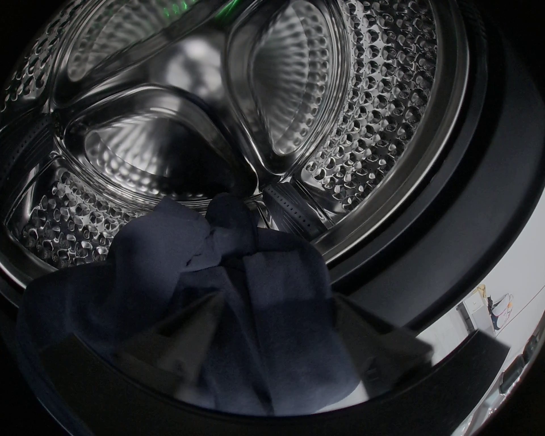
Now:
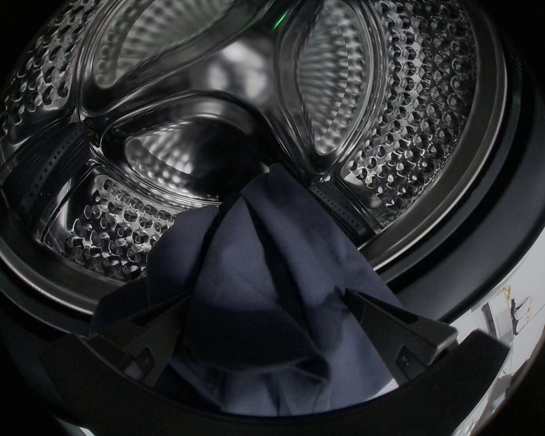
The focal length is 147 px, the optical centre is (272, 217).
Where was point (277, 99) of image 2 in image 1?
[228, 96]
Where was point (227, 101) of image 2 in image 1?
[182, 98]
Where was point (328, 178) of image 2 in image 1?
[287, 180]
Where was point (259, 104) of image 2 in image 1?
[214, 102]
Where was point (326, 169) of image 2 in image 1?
[285, 170]
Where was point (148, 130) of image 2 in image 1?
[108, 124]
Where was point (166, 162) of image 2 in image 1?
[124, 158]
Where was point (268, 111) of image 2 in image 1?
[223, 109]
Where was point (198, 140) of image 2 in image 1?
[156, 137]
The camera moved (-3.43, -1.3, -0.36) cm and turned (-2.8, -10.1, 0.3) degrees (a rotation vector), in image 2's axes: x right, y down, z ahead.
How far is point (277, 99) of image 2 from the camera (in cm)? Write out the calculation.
Same point in image 1: (228, 96)
Lens distortion: too large to triangulate
Estimated depth ≈ 16.7 cm
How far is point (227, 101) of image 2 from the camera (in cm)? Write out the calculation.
Same point in image 1: (182, 98)
Lens distortion: too large to triangulate
Estimated depth ≈ 15.8 cm
